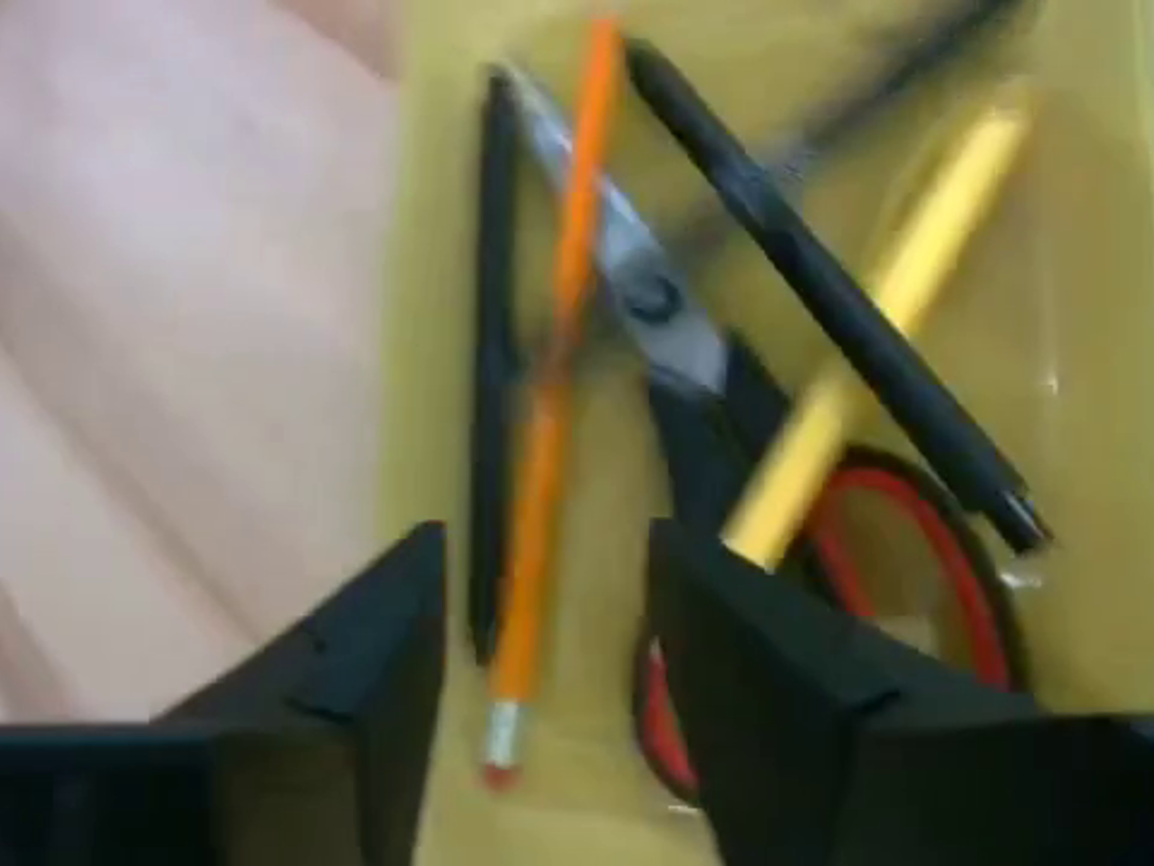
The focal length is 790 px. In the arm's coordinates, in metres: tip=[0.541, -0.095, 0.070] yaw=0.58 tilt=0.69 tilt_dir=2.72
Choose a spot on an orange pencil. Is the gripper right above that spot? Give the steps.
Orange pencil: pixel (539, 472)
Spot straight below the gripper: (673, 578)
Gap right in the picture ≈ -0.030 m
Gap up in the picture ≈ 0.024 m
Picture right, in the arm's axes = (cos(yaw), sin(yaw)) = (cos(0.58), sin(0.58)) = (0.836, 0.548)
Picture up, in the arm's axes = (-sin(yaw), cos(yaw)) = (-0.548, 0.836)
Move = gap right * picture right + gap up * picture up = -0.030 * (0.836, 0.548) + 0.024 * (-0.548, 0.836) = (-0.038, 0.004) m
Goal = tip + move = (0.541, -0.095) + (-0.038, 0.004) = (0.503, -0.091) m
Length of the move = sqrt((-0.038)^2 + 0.004^2) = 0.038 m
Lined up (within 0.02 m)? 0.038 >= 0.02, so no
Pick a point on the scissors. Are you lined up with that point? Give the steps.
Scissors: pixel (717, 395)
Spot straight below the gripper: (673, 578)
Gap right in the picture ≈ 0.012 m
Gap up in the picture ≈ 0.039 m
Picture right, in the arm's axes = (cos(yaw), sin(yaw)) = (cos(0.58), sin(0.58)) = (0.836, 0.548)
Picture up, in the arm's axes = (-sin(yaw), cos(yaw)) = (-0.548, 0.836)
Move = gap right * picture right + gap up * picture up = 0.012 * (0.836, 0.548) + 0.039 * (-0.548, 0.836) = (-0.011, 0.039) m
Goal = tip + move = (0.541, -0.095) + (-0.011, 0.039) = (0.530, -0.056) m
Length of the move = sqrt((-0.011)^2 + 0.039^2) = 0.041 m
Lined up (within 0.02 m)? 0.041 >= 0.02, so no
